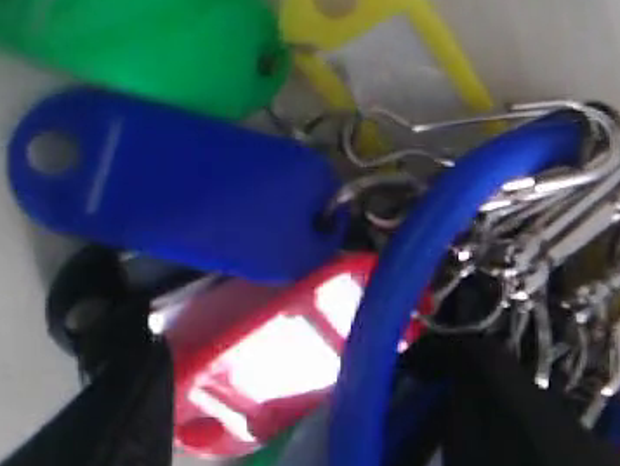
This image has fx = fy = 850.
The range from the camera to point (294, 263) is five inches.
The depth of point (117, 277) is five inches.
From the look of it, point (367, 70) is five inches from the camera.
Point (410, 16) lies at roughly five inches from the camera.
